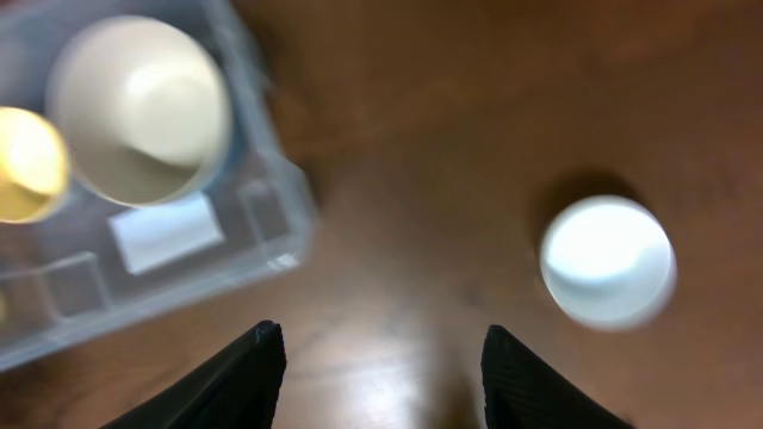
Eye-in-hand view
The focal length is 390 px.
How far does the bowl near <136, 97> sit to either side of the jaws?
Maybe 252mm to the left.

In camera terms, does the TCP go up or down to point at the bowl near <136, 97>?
Up, in the camera frame.

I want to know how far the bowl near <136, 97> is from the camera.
I'd estimate 397mm.

